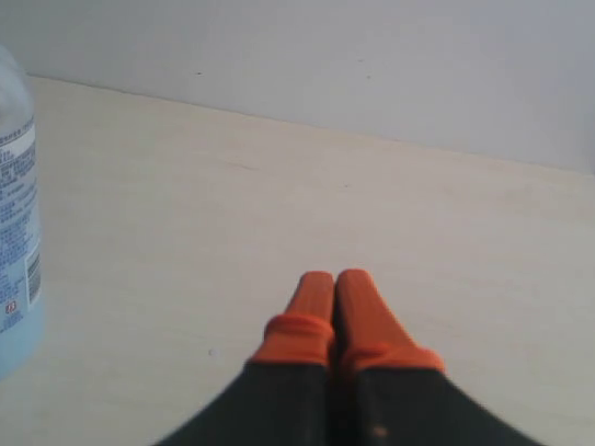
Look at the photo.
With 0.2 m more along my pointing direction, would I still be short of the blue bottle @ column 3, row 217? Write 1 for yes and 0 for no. 0
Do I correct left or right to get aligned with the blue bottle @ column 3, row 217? left
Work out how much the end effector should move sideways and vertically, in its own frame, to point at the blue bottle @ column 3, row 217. left: 0.152 m, then down: 0.040 m
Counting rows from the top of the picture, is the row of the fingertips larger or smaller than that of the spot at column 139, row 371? smaller
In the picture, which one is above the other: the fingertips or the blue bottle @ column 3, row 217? the blue bottle @ column 3, row 217
